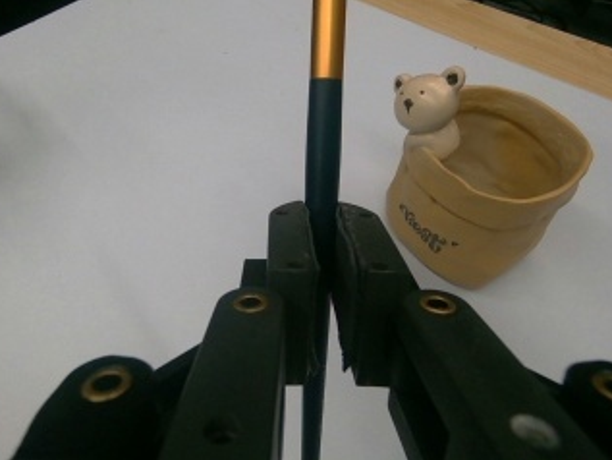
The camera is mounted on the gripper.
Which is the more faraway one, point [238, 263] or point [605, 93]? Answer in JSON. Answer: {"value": "point [605, 93]"}
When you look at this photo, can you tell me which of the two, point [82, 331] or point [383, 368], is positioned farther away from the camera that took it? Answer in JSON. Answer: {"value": "point [82, 331]"}
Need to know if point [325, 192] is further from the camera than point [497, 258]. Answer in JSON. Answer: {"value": false}
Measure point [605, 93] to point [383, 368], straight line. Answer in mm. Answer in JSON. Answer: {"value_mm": 380}
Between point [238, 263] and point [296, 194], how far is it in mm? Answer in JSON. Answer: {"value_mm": 64}
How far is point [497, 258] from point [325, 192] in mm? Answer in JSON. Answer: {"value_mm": 151}
